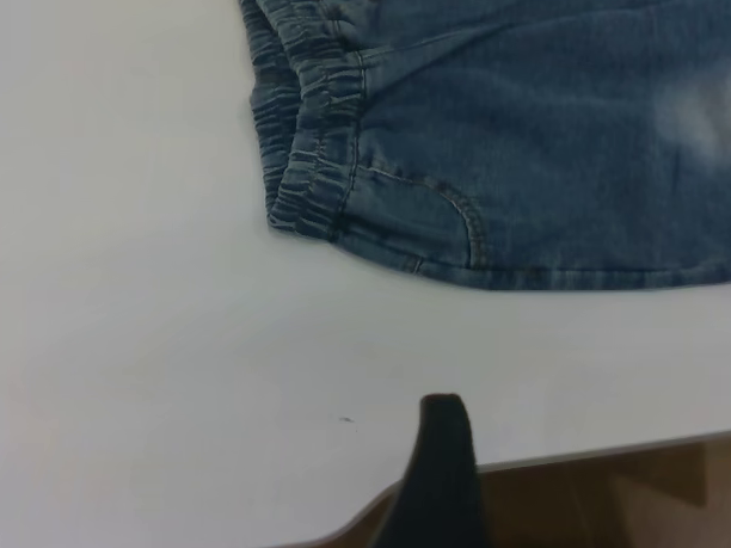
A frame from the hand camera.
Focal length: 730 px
- Nearer to camera: the spot at pixel (188, 108), or the spot at pixel (103, 334)?
(A) the spot at pixel (103, 334) (B) the spot at pixel (188, 108)
- (A) the spot at pixel (103, 334)
- How far from the camera would you say the spot at pixel (603, 65) is?
(A) 307 millimetres (B) 478 millimetres (C) 126 millimetres (D) 197 millimetres
- (B) 478 millimetres
- i need the depth for the spot at pixel (130, 5)
(A) 941 millimetres (B) 536 millimetres
- (B) 536 millimetres
- As seen in the photo, which lies farther from the camera: the spot at pixel (403, 387) or the spot at pixel (99, 19)?
(A) the spot at pixel (403, 387) (B) the spot at pixel (99, 19)
- (B) the spot at pixel (99, 19)
